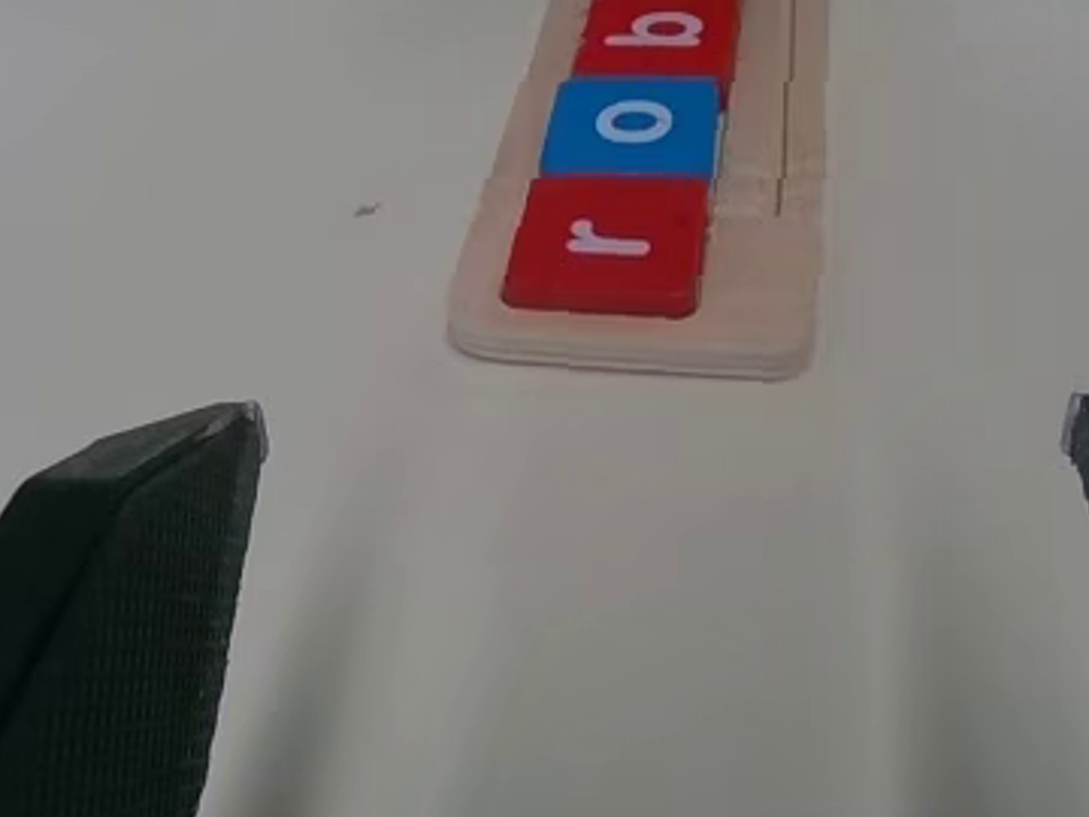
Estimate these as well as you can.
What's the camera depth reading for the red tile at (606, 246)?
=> Seen from the camera, the red tile at (606, 246) lies at a depth of 7.7 inches.
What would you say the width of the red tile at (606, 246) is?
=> Edge to edge, the red tile at (606, 246) spans 1.2 inches.
